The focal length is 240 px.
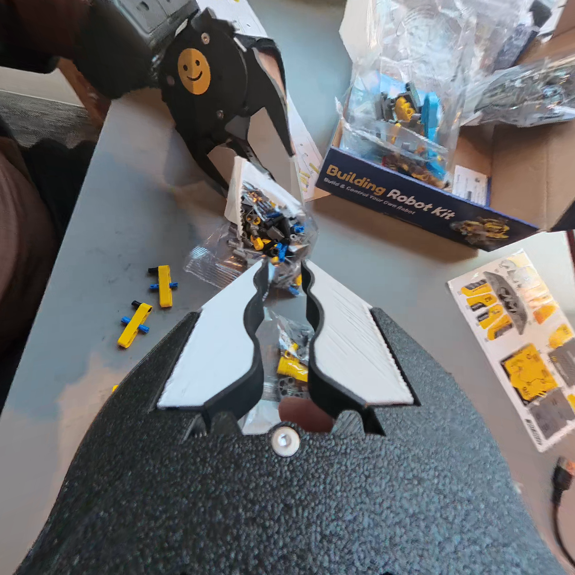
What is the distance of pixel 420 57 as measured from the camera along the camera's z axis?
0.27 m

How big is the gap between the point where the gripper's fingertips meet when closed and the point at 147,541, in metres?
0.13

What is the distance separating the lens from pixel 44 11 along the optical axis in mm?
218

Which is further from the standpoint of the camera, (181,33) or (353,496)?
(181,33)

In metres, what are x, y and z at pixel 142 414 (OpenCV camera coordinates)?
(-0.036, 0.032, 0.060)

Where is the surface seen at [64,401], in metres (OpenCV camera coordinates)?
(-0.179, 0.092, 0.194)

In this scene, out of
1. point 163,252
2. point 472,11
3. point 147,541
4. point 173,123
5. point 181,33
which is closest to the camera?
point 147,541

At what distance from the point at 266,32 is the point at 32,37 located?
26.0 centimetres

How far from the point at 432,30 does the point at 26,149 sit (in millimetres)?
586

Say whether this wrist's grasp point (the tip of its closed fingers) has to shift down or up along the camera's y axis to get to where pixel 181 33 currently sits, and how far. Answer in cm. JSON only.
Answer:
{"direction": "up", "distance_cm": 16.1}

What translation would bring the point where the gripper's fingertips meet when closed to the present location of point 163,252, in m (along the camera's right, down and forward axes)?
(-0.120, -0.021, 0.082)

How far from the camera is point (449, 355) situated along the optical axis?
256 mm

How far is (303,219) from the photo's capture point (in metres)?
0.20

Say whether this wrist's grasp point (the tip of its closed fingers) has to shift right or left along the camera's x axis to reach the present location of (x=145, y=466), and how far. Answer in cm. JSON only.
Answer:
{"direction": "left", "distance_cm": 2.8}

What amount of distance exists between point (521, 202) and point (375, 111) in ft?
0.65

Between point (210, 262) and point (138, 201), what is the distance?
0.10 m

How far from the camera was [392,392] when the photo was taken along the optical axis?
0.217 feet

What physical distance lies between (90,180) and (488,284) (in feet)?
1.47

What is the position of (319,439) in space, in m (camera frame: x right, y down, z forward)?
(0.007, 0.033, 0.052)

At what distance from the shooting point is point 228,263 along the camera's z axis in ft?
0.76

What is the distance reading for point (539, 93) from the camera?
25.9 centimetres

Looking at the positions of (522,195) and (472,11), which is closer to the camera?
(522,195)

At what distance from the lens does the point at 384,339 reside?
0.08m

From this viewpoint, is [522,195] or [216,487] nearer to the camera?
[216,487]

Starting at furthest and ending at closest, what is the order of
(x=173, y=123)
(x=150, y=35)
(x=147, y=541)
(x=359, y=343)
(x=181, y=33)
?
(x=173, y=123) → (x=181, y=33) → (x=150, y=35) → (x=359, y=343) → (x=147, y=541)

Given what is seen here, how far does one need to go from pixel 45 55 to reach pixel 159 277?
304 mm

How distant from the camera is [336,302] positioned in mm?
101
